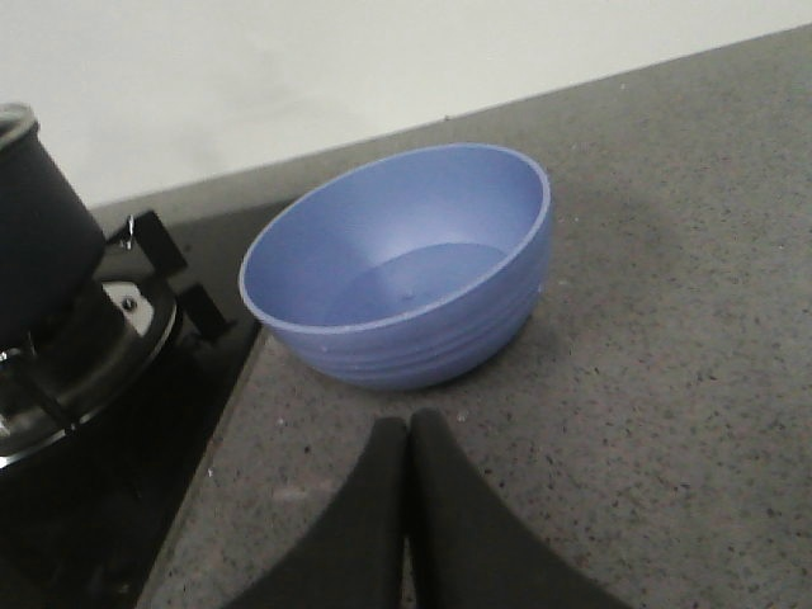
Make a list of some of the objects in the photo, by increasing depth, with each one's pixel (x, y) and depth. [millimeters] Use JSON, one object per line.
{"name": "black pot", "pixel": [51, 244], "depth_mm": 328}
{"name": "blue plastic bowl", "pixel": [412, 269], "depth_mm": 348}
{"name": "black gas stove", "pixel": [117, 401], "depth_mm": 352}

